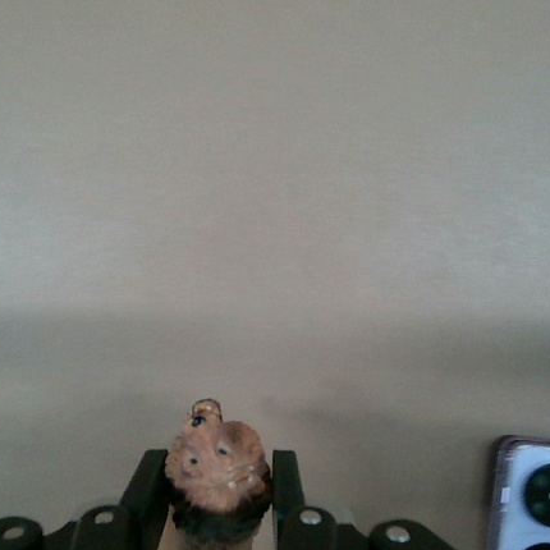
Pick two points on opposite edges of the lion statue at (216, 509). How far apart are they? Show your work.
Physical size ≈ 2.7 cm
Opposite edges: (171, 505), (263, 515)
Apparent size = √((263 − 171)² + (515 − 505)²) = 93 px
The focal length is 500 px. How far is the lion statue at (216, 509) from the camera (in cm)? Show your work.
Depth = focal length × physical size / apparent size = 500 × 2.7 / 93 = 14.5 cm
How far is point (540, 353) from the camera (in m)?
0.249
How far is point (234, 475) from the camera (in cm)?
13.8
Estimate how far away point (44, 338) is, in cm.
26.8
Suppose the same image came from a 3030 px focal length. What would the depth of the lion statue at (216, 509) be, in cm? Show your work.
Depth = focal length × physical size / apparent size = 3030 × 2.7 / 93 = 88.0 cm
